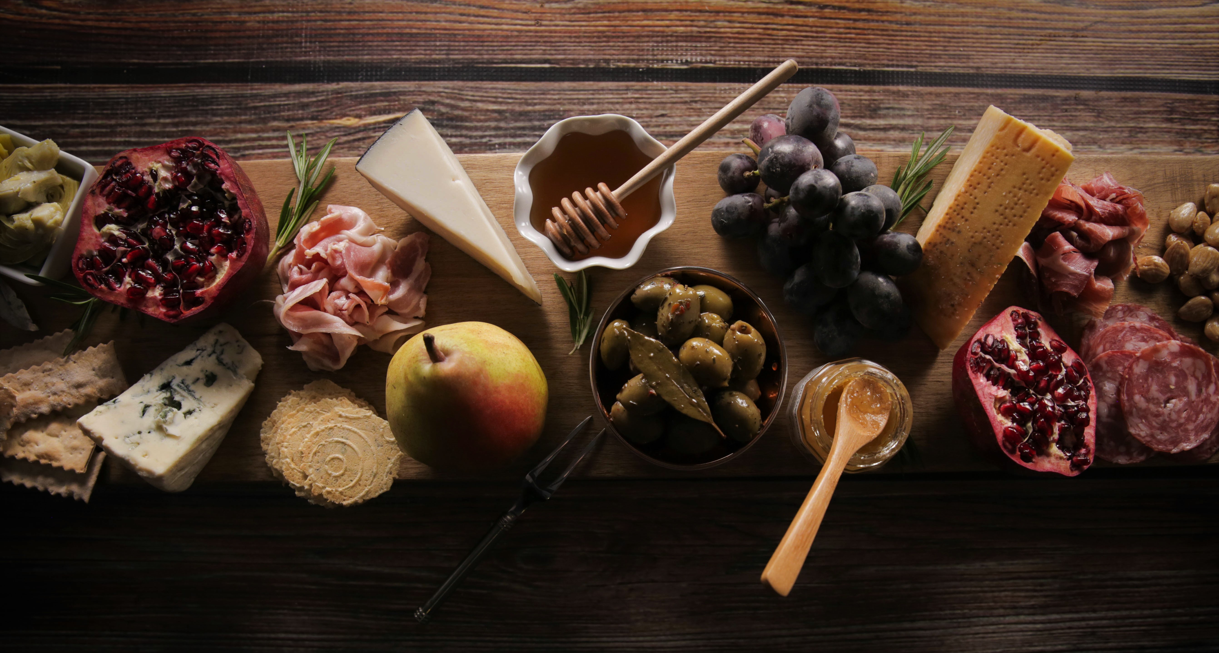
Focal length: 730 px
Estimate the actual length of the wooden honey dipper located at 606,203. I'd put the wooden honey dipper located at 606,203 at 15.1 centimetres.
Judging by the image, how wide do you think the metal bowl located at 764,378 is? I'd estimate 10.0 centimetres.
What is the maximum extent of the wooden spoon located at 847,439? Around 11.1 centimetres, longest side.
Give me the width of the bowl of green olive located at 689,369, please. It's about 9.5 centimetres across.
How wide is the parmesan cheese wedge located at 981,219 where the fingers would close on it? Close to 5.0 centimetres.
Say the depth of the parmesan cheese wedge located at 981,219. 37.8 centimetres.
